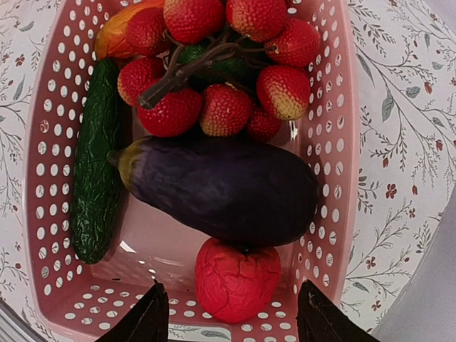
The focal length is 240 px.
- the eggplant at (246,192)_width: 6.0 centimetres
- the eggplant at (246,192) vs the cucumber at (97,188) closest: the eggplant
